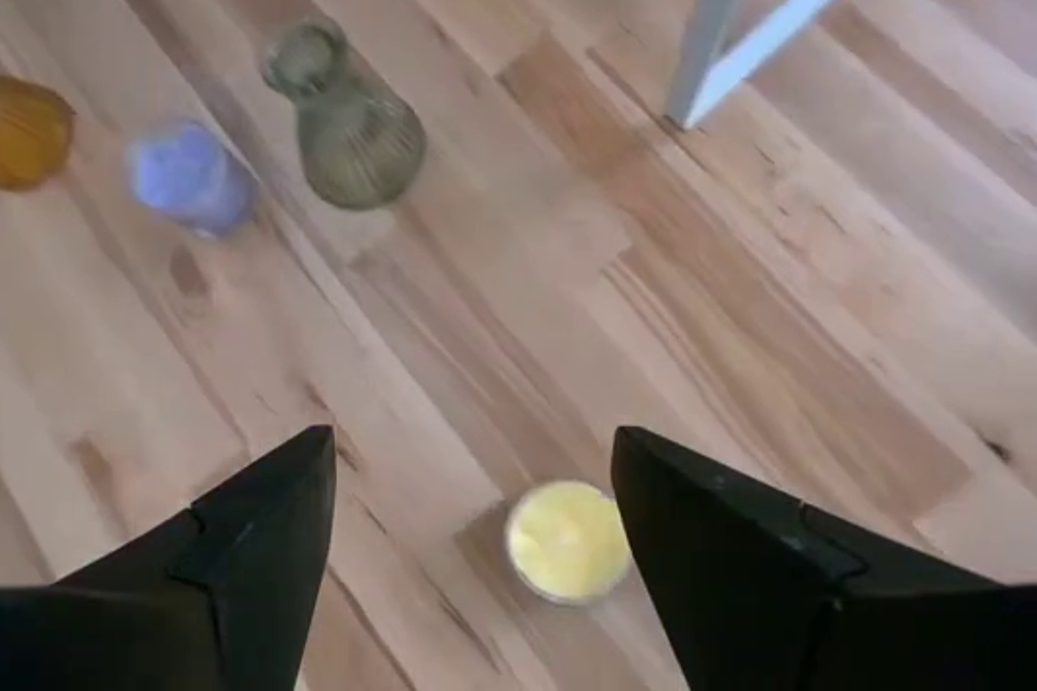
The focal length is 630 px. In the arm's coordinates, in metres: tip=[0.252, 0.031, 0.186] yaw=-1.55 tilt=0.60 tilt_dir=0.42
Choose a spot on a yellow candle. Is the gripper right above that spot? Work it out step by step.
Yellow candle: at (567, 545)
Going straight down, the gripper lands at: (558, 457)
Offset right in the picture ≈ 0.005 m
Offset up in the picture ≈ -0.036 m
Picture right, in the arm's axes = (cos(yaw), sin(yaw)) = (cos(-1.55), sin(-1.55)) = (0.021, -1.000)
Picture up, in the arm's axes = (-sin(yaw), cos(yaw)) = (1.000, 0.021)
Move = offset right * picture right + offset up * picture up = 0.005 * (0.021, -1.000) + (-0.036) * (1.000, 0.021) = (-0.036, -0.006) m
Target = tip + move = (0.252, 0.031) + (-0.036, -0.006) = (0.216, 0.025) m
Length of the move = sqrt((-0.036)^2 + (-0.006)^2) = 0.036 m
Lined up (within 0.02 m)? 0.036 >= 0.02, so no
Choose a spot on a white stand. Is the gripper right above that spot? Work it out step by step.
White stand: at (697, 96)
Going straight down, the gripper lands at: (558, 457)
Offset right in the picture ≈ 0.069 m
Offset up in the picture ≈ 0.162 m
Picture right, in the arm's axes = (cos(yaw), sin(yaw)) = (cos(-1.55), sin(-1.55)) = (0.021, -1.000)
Picture up, in the arm's axes = (-sin(yaw), cos(yaw)) = (1.000, 0.021)
Move = offset right * picture right + offset up * picture up = 0.069 * (0.021, -1.000) + 0.162 * (1.000, 0.021) = (0.163, -0.066) m
Target = tip + move = (0.252, 0.031) + (0.163, -0.066) = (0.415, -0.035) m
Length of the move = sqrt(0.163^2 + (-0.066)^2) = 0.176 m
Lined up (within 0.02 m)? 0.176 >= 0.02, so no
